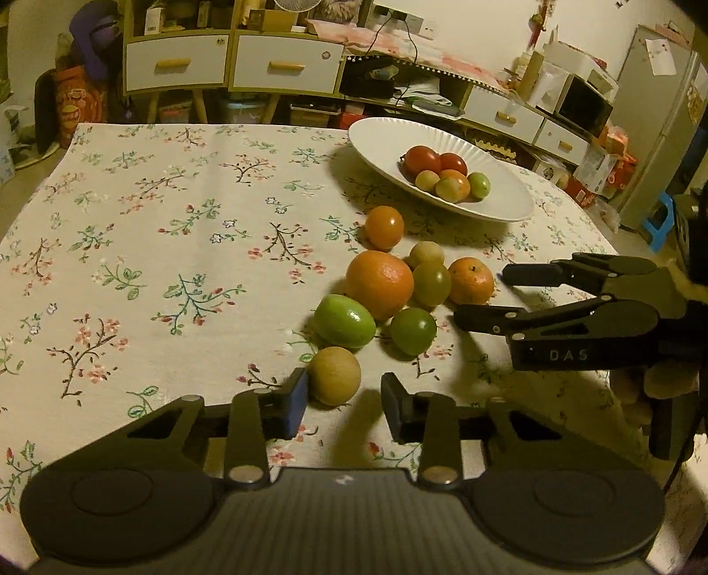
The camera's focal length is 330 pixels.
- Say which is nearer to the lens: the spot at pixel (430, 102) or the tablecloth at (133, 266). Answer in a sentence.
- The nearer to the camera, of the spot at pixel (430, 102) and the tablecloth at (133, 266), is the tablecloth at (133, 266).
- is the plate at (509, 208) closer than 20 centimetres to the camera
Reply YES or NO.
- NO.
- Estimate how far from the lens the tan fruit at (335, 375) is. Answer in a sentence.
- The distance between the lens and the tan fruit at (335, 375) is 15.1 centimetres.
- Distance of the spot at pixel (229, 103) from the lens? Answer in a sentence.
- Measured from the camera, the spot at pixel (229, 103) is 96.1 centimetres away.
- how far apart the tablecloth at (133, 266) and the spot at pixel (430, 102)
Answer in a sentence.
- Between the tablecloth at (133, 266) and the spot at pixel (430, 102), the distance is 125.2 centimetres.
- Depth check: is the spot at pixel (345, 104) in front of the spot at pixel (364, 185) from the camera's point of view? Reply YES or NO.
- NO.
- What's the camera depth reading for the spot at pixel (481, 205)? Answer in a sentence.
- Judging by eye, the spot at pixel (481, 205) is 31.1 centimetres from the camera.
